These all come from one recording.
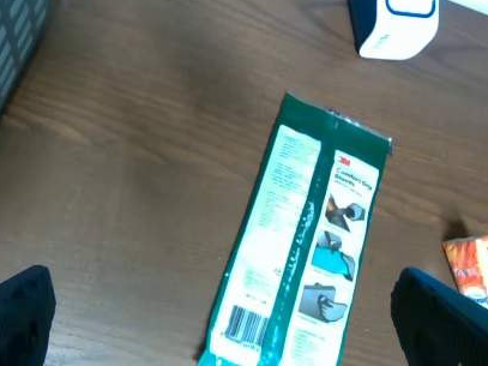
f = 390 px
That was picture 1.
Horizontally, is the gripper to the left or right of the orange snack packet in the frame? left
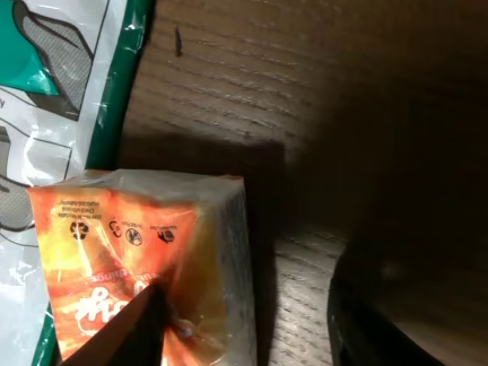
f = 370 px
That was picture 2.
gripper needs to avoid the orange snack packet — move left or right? right
